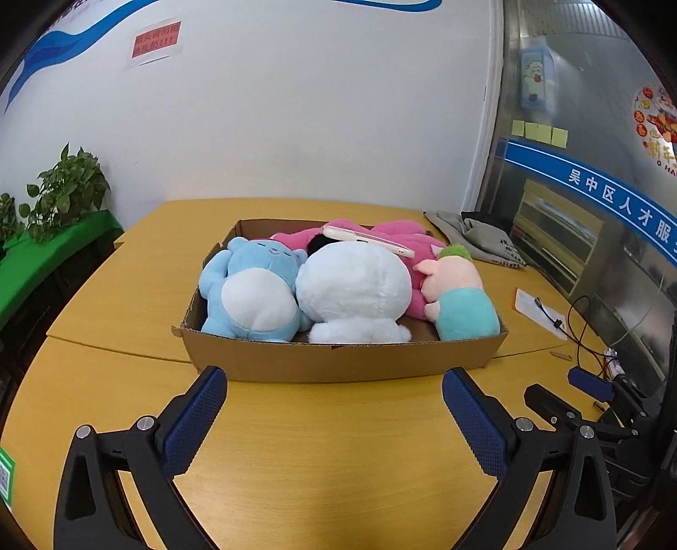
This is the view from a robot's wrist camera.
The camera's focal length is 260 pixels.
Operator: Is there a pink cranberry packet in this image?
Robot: No
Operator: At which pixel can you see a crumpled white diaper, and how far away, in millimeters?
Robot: Not in frame
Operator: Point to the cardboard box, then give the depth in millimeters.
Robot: [339, 360], 287 millimeters
